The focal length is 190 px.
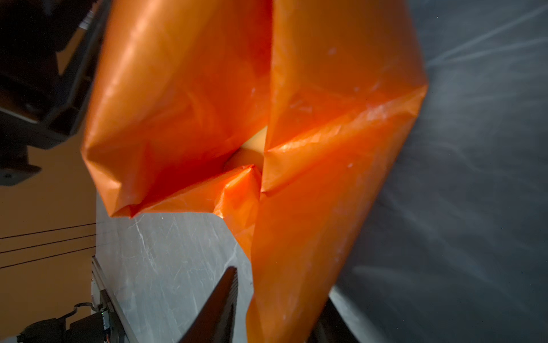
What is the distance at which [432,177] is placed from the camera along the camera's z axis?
73 millimetres

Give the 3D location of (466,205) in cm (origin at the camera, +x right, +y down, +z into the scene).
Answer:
(6.9, 1.3, 6.7)

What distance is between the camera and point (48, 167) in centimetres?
55.5

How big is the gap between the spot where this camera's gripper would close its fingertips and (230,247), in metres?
0.067

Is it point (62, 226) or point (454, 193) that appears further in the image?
point (62, 226)

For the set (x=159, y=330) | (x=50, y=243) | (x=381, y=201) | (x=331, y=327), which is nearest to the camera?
(x=331, y=327)

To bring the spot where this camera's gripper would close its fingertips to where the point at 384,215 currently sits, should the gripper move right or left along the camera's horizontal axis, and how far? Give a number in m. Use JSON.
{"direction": "right", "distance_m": 0.050}

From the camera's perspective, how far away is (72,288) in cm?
61.2

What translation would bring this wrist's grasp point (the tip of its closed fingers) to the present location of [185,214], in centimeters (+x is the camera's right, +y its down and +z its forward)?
(-8.8, -0.4, 11.0)

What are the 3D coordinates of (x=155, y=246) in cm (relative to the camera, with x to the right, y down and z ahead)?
(-15.6, 10.1, 26.4)

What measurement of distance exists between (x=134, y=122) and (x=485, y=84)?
12.1cm

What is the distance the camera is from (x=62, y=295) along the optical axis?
59.7 centimetres

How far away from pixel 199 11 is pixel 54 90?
9.0cm

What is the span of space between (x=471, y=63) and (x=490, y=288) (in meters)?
0.071

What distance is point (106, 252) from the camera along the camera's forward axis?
1.602ft

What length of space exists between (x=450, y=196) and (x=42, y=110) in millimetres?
170

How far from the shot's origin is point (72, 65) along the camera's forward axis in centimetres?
8.5

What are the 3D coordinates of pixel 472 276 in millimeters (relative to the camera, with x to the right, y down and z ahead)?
(70, 35, 66)

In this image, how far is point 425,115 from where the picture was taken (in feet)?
0.244

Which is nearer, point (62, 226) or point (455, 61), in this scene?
point (455, 61)

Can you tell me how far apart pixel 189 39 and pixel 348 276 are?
0.360 ft

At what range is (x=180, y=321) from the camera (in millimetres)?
211

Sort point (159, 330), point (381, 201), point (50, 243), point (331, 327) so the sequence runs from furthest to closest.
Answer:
point (50, 243) > point (159, 330) > point (381, 201) > point (331, 327)

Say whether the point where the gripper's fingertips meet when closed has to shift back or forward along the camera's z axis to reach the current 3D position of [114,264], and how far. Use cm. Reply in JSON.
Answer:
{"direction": "forward", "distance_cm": 33.0}

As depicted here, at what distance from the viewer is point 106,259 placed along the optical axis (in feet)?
1.622

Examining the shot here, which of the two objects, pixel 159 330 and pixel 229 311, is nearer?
pixel 229 311

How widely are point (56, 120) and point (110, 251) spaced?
509 millimetres
